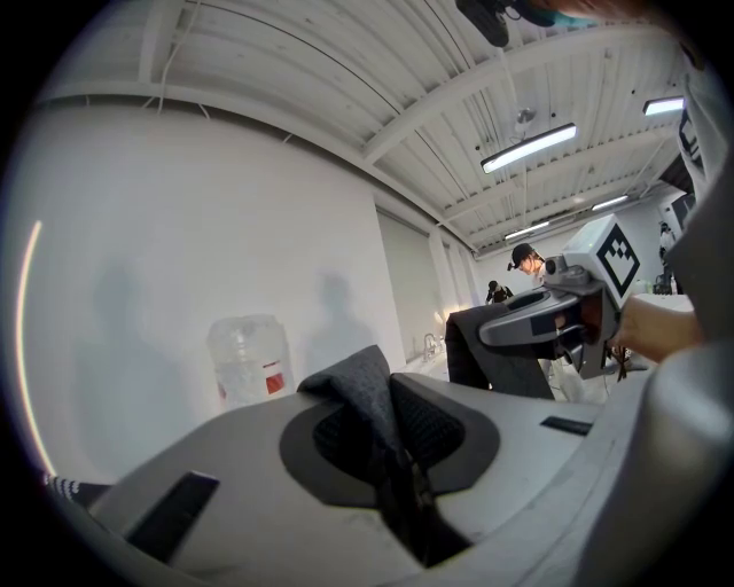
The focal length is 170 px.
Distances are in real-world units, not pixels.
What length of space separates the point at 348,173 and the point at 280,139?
2.276 feet

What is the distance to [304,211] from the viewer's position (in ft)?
3.438

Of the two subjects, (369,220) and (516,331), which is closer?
(516,331)

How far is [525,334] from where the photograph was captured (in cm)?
13.1

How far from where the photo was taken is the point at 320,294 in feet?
3.280

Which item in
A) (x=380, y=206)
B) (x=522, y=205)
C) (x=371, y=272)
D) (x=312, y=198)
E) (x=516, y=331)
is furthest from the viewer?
(x=522, y=205)

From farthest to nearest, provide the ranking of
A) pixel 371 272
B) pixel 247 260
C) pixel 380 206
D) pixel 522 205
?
pixel 522 205 → pixel 380 206 → pixel 371 272 → pixel 247 260

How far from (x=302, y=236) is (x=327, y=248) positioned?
0.613ft

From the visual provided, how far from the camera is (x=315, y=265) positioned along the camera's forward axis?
3.359ft

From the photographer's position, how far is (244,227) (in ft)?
2.461

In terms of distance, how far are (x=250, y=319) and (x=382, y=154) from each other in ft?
5.448

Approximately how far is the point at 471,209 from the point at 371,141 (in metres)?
1.979

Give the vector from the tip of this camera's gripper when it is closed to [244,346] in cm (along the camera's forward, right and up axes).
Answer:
(34.3, -42.5, -13.1)

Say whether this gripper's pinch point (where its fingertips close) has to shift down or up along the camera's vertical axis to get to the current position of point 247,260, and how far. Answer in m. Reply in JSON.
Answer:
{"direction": "up", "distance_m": 0.190}

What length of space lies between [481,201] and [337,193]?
2325 mm

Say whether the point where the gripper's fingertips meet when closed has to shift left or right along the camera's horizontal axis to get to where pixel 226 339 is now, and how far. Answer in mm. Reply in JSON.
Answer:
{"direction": "left", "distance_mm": 475}

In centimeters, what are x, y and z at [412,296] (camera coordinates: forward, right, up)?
(202.7, 41.6, -9.5)

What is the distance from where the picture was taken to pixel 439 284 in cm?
281.6

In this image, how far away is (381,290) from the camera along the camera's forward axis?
1418mm

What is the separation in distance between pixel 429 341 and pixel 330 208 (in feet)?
4.772

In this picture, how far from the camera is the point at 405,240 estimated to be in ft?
7.560

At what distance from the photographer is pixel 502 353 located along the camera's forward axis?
0.150 m

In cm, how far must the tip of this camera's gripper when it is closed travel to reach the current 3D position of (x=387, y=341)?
125.4

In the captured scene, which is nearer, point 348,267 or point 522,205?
point 348,267

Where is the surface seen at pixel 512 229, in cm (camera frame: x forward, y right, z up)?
(339.0, 319.2, 138.9)

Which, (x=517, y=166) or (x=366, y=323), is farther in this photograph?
(x=517, y=166)

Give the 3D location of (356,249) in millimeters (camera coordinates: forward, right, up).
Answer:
(1323, -164, 305)
